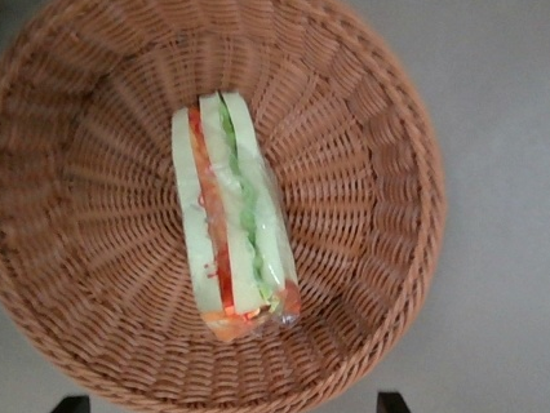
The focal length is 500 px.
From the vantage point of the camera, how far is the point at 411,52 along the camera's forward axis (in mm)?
320

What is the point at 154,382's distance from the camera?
0.323m

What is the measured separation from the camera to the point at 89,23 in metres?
0.288

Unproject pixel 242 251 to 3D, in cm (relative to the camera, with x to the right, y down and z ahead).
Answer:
(-1.8, 2.5, 28.5)

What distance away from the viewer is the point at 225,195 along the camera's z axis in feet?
0.947

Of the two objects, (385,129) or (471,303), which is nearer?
(385,129)

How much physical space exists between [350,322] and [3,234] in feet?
0.718

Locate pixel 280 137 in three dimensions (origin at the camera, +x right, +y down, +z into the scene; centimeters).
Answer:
(0.4, -4.5, 32.6)

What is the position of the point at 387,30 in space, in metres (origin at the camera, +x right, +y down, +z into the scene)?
(0.073, -0.114, 0.318)

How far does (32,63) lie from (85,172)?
7.4 cm

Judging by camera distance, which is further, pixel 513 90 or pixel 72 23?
pixel 513 90

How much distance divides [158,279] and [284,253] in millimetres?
105

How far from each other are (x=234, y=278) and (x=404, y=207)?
0.365 ft

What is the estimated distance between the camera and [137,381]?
0.322m

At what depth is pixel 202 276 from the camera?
29.0 centimetres

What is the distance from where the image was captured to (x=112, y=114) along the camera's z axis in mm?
326

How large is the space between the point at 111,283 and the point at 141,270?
0.021 m

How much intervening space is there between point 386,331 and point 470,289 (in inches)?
3.39

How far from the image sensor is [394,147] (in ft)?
0.980

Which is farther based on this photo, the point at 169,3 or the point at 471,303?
the point at 471,303

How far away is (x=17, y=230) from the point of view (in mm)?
310
